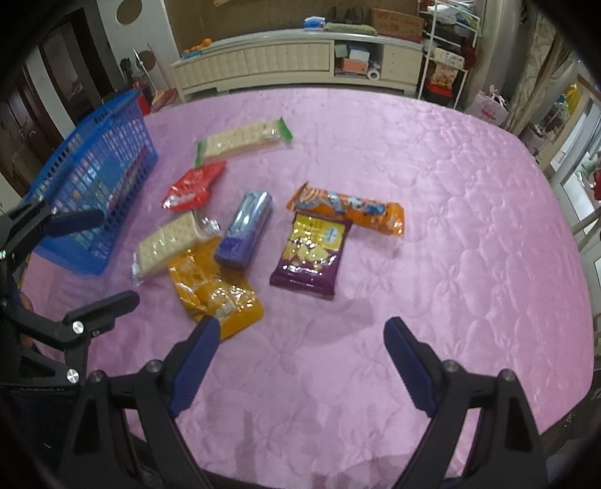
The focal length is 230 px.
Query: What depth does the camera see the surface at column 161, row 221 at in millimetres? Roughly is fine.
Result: 230 millimeters
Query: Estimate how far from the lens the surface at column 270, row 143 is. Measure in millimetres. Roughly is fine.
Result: 269 millimeters
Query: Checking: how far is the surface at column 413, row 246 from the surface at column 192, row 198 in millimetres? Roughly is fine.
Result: 229 millimeters
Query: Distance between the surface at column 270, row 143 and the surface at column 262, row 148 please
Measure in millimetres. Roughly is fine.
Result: 12 millimeters
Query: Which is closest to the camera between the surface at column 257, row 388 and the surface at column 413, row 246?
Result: the surface at column 257, row 388
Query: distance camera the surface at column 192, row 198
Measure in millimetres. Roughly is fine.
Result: 222 millimeters
